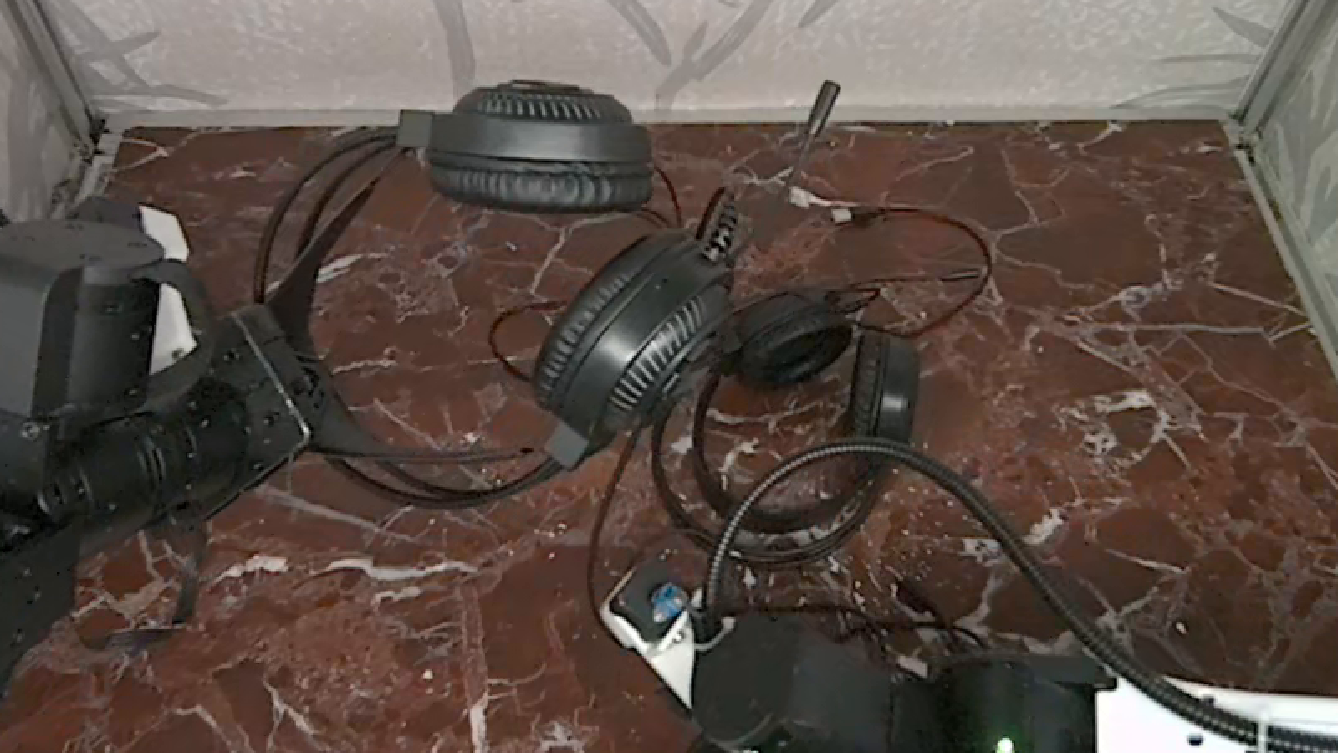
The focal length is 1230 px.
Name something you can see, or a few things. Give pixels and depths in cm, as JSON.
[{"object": "small headphones black cable", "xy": [842, 215], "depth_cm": 115.7}]
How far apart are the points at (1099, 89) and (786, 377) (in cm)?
50.8
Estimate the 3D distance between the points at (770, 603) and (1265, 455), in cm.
43.4
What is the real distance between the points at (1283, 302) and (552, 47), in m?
0.714
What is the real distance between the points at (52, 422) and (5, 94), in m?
0.851
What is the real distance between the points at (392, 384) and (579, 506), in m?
0.201
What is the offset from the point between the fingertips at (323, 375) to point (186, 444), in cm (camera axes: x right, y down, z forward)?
-2.3, 1.1, -13.5
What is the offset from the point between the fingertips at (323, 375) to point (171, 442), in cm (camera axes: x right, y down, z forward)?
-2.6, 1.0, -14.2
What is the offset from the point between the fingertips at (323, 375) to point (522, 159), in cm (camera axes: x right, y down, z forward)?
11.1, -10.4, -11.7
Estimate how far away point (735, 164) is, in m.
1.209
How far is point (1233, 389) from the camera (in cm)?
104.3
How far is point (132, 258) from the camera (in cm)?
43.6
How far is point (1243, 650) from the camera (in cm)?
90.2
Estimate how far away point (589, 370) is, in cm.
51.3
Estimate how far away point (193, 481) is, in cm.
49.7
